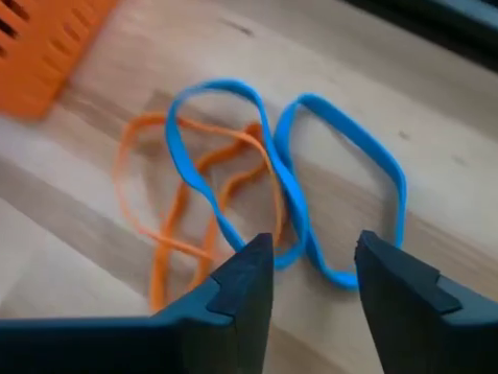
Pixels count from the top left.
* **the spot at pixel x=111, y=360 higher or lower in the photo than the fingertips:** lower
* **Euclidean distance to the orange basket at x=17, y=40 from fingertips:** 12.0 cm
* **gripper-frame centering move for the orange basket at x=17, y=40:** 10.0 cm left, 6.2 cm up
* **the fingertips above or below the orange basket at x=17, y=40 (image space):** below
